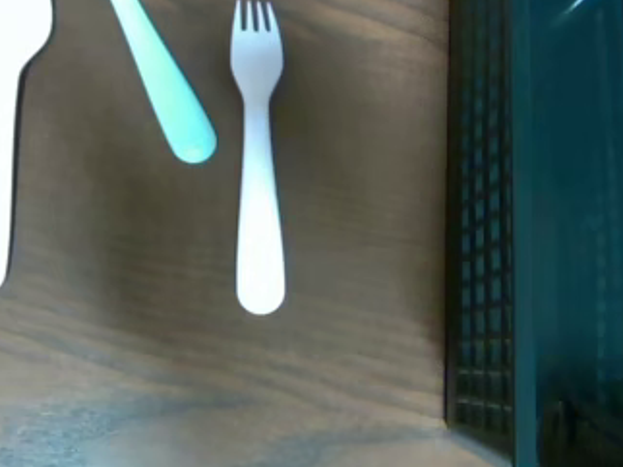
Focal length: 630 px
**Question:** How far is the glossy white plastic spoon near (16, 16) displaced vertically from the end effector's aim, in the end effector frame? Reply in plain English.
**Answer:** Measured in the wrist cam image, the glossy white plastic spoon near (16, 16)'s vertical distance from the end effector's aim line is 0.022m up.

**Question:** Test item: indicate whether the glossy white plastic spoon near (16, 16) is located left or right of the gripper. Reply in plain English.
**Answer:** The side of the gripper that the glossy white plastic spoon near (16, 16) is on is the left.

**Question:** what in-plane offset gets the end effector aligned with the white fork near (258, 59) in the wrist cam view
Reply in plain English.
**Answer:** The lateral and vertical move bringing the gripper in line with the white fork near (258, 59) is 0.010m right and 0.000m up.

